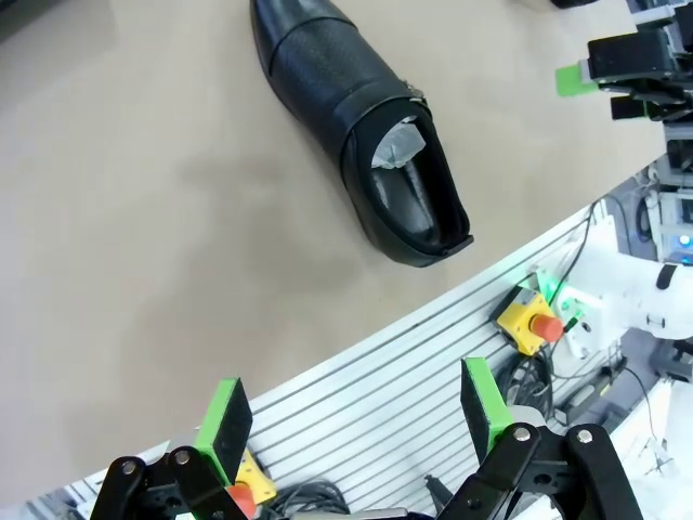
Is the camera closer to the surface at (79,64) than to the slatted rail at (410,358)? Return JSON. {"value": true}
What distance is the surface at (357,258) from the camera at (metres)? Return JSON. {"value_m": 0.354}
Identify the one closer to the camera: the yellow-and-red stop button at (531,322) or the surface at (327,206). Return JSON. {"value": "surface at (327,206)"}
